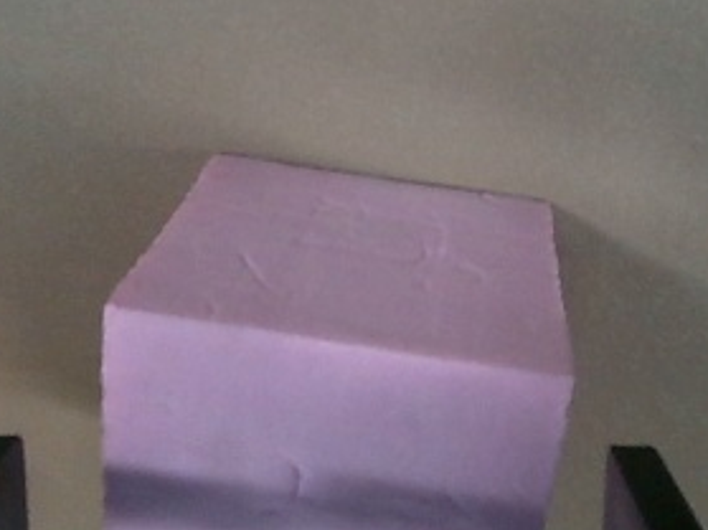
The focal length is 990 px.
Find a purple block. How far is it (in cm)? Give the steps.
Location: (338, 363)
Opposite edges: (104, 393), (556, 459)
Size in pixels = √((556 − 104)² + (459 − 393)²) = 457 px
True size ≈ 6.2 cm
Depth = focal length × true size / size in pixels = 990 × 6.2 / 457 = 13.4 cm
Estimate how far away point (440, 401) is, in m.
0.13
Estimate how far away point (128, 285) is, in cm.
13.7
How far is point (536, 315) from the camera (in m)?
0.14
